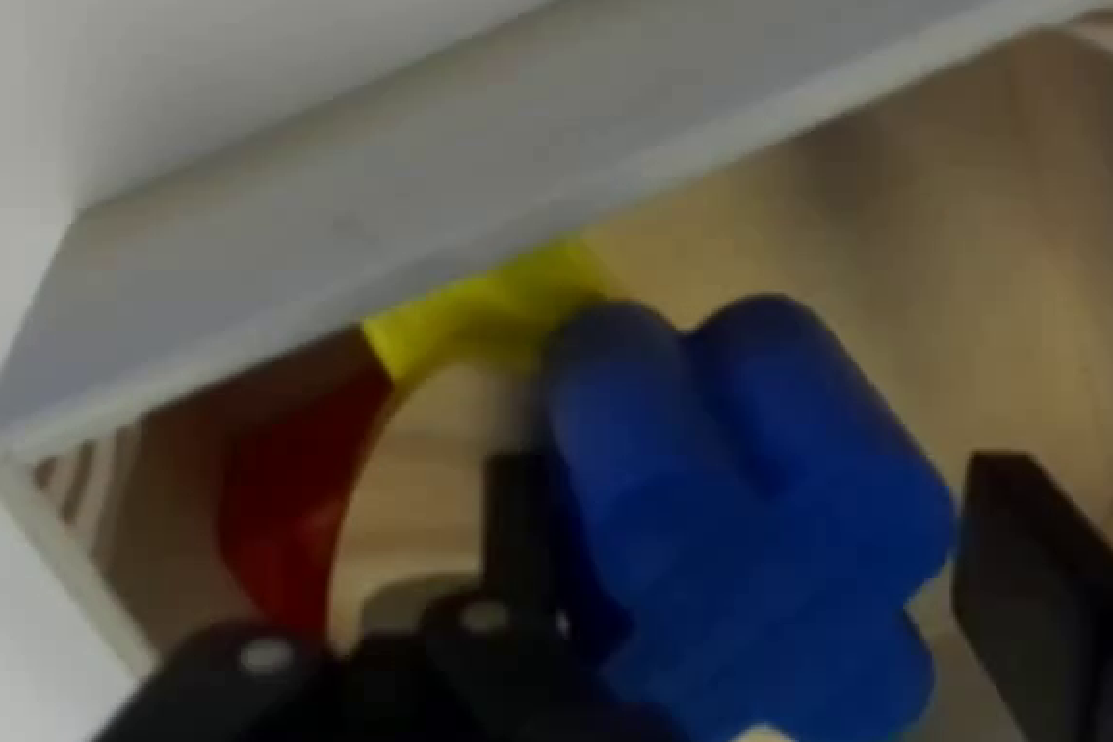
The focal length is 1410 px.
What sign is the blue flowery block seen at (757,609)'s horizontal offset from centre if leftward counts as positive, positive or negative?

negative

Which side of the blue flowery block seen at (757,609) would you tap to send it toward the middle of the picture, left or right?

right

